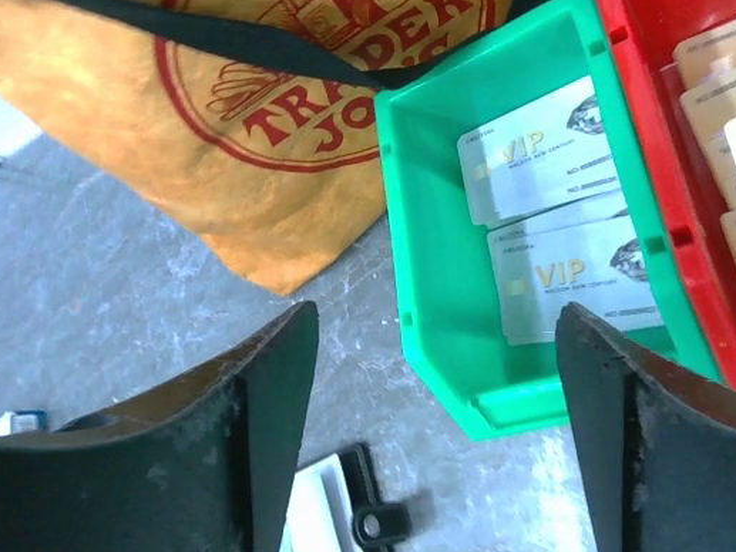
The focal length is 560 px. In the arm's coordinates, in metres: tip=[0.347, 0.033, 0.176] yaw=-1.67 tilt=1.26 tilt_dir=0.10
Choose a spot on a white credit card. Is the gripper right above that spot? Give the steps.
White credit card: pixel (541, 155)
Spot straight below the gripper: (601, 365)
Offset right in the image ≈ -0.015 m
Offset up in the image ≈ 0.109 m
Image right, in the arm's axes = (cos(yaw), sin(yaw)) = (cos(-1.67), sin(-1.67)) = (-0.099, -0.995)
Image up, in the arm's axes = (-sin(yaw), cos(yaw)) = (0.995, -0.099)
Move = offset right × image right + offset up × image up = -0.015 × (-0.099, -0.995) + 0.109 × (0.995, -0.099) = (0.110, 0.004) m
New position = tip + move = (0.347, 0.033) + (0.110, 0.004) = (0.457, 0.037) m
Distance to move = √(0.110² + 0.004²) = 0.110 m
Lined up (within 0.02 m)? 0.110 ≥ 0.02, so no
